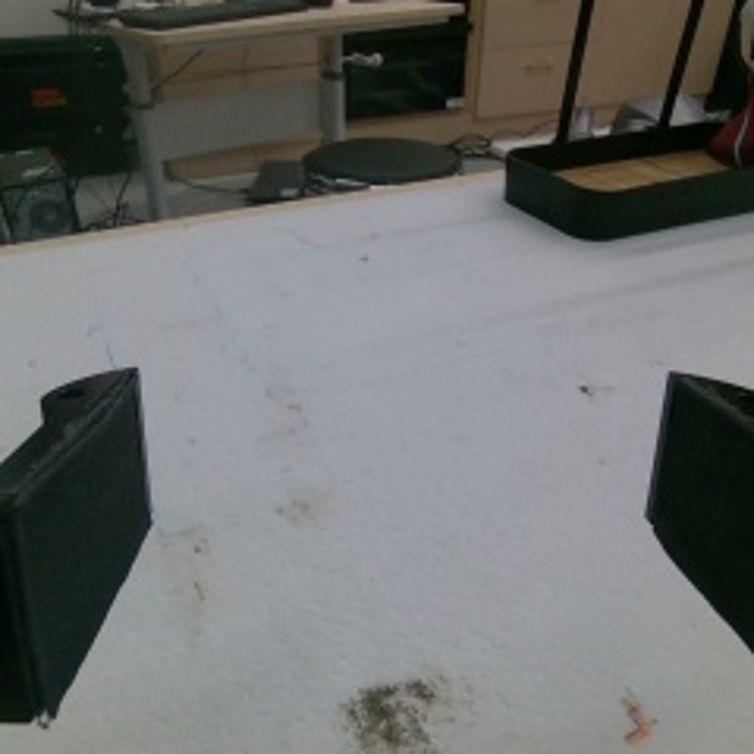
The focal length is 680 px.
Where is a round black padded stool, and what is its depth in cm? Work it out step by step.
Pixel: (359, 161)
Edges: (303, 165), (460, 158)
Apparent size = √((460 − 303)² + (165 − 158)²) = 157 px
Actual size ≈ 30.4 cm
Depth = focal length × actual size / apparent size = 680 × 30.4 / 157 = 131.7 cm
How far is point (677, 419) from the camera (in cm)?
9.4
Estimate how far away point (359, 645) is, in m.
0.179
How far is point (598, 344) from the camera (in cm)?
30.4
